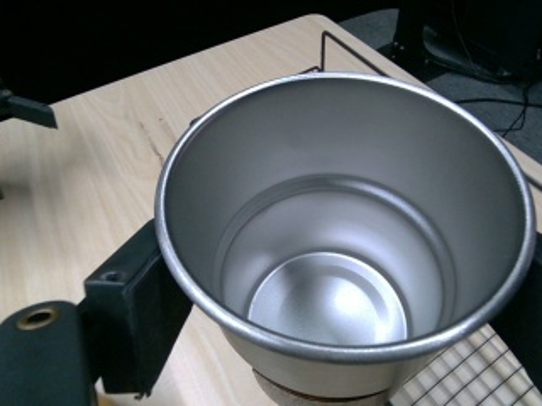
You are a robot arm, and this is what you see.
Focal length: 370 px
point 483,364 depth: 0.26 m
nearer item, point 539,32 vs point 187,334: Point 187,334
estimated 3D distance, point 187,334 to point 139,120: 0.29 m
point 432,36 distance from lens: 1.57 m
viewer distance to point 139,120: 0.47 m
depth to point 434,53: 1.50 m
Euclidean point 434,53–point 503,22: 0.27 m
camera range to point 503,22: 1.31 m
